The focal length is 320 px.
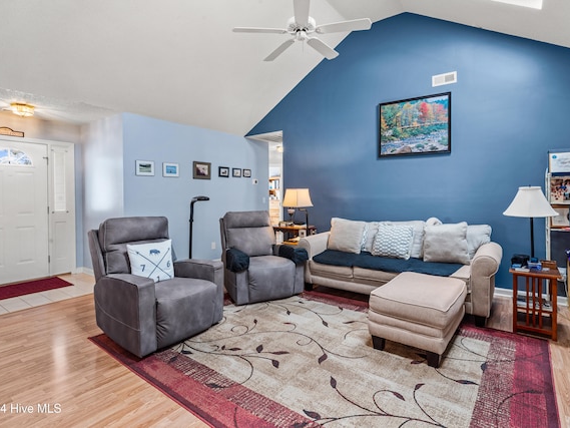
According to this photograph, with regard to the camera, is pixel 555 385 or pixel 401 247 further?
pixel 401 247

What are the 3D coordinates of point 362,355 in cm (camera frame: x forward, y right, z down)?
(243, 59, 107)

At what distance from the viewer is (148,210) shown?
15.4 ft

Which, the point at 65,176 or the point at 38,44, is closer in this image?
the point at 38,44

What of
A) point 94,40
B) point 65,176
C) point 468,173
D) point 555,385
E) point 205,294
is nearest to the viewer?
point 555,385

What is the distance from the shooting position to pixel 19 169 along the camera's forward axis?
4.59 meters

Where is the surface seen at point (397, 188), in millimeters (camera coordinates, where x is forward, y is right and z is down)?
(4453, 1565, -348)

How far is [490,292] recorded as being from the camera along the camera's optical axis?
113 inches

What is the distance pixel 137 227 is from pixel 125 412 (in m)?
1.68

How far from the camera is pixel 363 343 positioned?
8.61 feet

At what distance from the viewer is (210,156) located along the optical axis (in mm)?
5563

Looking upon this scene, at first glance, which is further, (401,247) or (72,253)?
(72,253)

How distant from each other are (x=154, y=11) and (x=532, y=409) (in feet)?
14.4

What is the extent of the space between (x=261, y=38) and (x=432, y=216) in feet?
10.6

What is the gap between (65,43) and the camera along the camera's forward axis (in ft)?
10.6

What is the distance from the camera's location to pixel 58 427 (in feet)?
5.64

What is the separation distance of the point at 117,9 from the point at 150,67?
820 mm

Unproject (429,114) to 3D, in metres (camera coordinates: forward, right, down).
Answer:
(4.12, 1.87, -1.28)

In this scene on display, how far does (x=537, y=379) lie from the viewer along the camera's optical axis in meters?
2.06

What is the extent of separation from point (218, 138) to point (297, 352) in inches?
165

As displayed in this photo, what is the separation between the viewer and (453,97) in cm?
397

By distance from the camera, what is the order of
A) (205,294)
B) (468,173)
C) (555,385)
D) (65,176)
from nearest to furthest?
(555,385) → (205,294) → (468,173) → (65,176)

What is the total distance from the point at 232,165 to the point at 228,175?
22cm
